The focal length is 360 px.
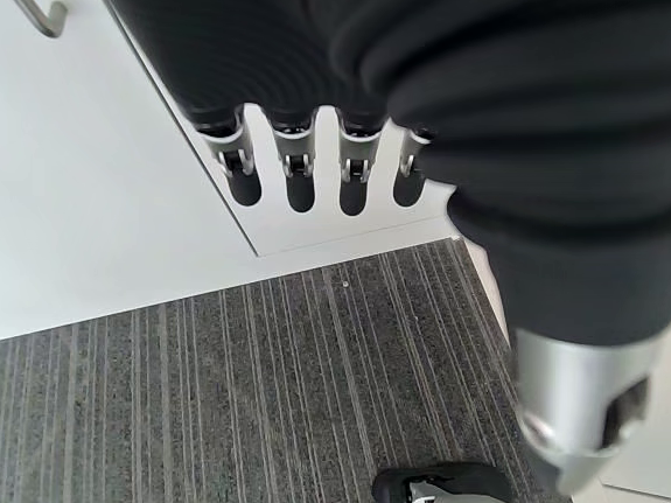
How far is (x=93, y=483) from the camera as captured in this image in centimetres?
56.8

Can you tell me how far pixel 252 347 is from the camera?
63.0cm

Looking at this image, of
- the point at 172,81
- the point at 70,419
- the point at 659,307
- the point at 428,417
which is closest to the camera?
the point at 659,307

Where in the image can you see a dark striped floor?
(232, 382)

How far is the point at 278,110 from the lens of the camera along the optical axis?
0.082 meters

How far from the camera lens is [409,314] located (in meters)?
0.619

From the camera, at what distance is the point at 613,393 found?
7.7cm

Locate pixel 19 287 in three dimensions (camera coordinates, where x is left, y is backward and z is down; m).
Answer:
(0.471, -0.573, 0.056)

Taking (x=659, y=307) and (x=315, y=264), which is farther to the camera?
(x=315, y=264)

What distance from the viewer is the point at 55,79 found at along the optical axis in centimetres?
31.0

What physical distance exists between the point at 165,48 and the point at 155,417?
2.186 ft

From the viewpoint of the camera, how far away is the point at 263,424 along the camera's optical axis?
1.874ft

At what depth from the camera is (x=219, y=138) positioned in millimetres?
119

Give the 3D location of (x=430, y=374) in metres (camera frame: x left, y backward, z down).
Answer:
(-0.153, -0.570, 0.198)

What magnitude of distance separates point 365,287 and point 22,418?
0.619 m

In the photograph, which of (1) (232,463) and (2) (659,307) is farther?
(1) (232,463)

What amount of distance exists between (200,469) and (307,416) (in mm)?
179

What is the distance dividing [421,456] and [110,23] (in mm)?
597
